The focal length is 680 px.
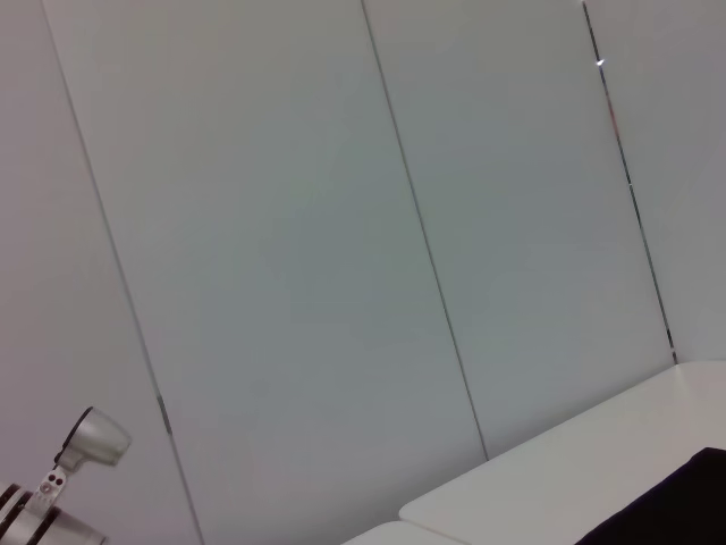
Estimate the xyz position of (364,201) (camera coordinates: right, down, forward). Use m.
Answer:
(-0.006, -0.099, 0.919)

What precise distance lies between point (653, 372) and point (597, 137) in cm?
38.9

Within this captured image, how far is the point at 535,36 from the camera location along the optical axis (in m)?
1.057

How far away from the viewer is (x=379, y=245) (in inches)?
36.38

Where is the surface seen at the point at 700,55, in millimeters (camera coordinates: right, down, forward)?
(466, -310, 977)

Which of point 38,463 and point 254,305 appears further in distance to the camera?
point 254,305

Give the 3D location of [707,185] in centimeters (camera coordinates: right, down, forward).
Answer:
(49.7, -13.2, 102.1)

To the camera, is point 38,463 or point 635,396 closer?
point 38,463

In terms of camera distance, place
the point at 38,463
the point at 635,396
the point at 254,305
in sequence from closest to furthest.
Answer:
the point at 38,463
the point at 254,305
the point at 635,396

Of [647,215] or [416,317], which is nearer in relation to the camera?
[416,317]

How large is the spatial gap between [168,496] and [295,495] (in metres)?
0.152

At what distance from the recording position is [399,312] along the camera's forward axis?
0.931 m

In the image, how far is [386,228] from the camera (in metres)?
0.930

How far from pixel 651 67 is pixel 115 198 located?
0.785 meters

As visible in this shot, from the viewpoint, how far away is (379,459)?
904 millimetres

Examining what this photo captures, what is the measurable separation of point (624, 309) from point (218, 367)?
65.2 cm

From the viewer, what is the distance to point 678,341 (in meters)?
1.128

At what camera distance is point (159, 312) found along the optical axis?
80.0 cm

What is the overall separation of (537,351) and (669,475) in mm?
318

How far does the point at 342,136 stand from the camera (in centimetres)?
91.0

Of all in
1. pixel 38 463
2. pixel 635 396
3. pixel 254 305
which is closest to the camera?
pixel 38 463

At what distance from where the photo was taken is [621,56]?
1.070m

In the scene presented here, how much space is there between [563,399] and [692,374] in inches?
8.13
